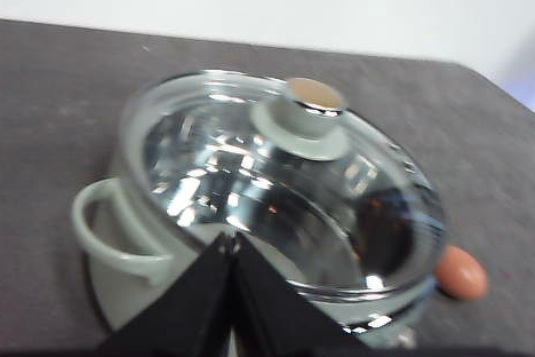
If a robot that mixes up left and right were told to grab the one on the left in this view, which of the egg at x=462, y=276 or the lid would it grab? The egg
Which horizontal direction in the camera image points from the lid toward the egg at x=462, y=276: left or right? Right
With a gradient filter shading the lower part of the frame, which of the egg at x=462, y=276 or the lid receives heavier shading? The egg
